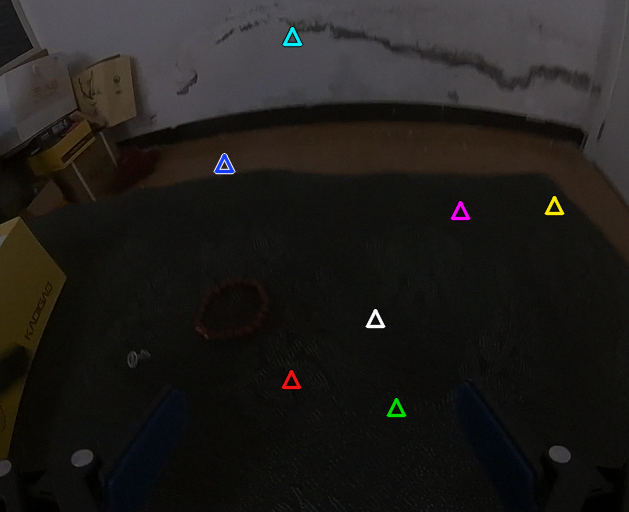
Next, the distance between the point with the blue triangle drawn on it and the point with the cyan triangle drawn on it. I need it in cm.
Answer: 63 centimetres
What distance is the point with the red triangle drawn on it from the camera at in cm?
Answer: 22 centimetres
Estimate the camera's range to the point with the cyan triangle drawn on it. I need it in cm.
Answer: 118 centimetres
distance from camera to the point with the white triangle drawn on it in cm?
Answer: 25 centimetres
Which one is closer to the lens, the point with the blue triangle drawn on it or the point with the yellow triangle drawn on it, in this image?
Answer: The point with the yellow triangle drawn on it
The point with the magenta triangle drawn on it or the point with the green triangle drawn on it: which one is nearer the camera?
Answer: The point with the green triangle drawn on it
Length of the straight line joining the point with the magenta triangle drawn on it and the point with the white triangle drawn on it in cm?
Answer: 16 centimetres
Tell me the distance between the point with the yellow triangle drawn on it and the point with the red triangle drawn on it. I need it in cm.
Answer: 36 centimetres
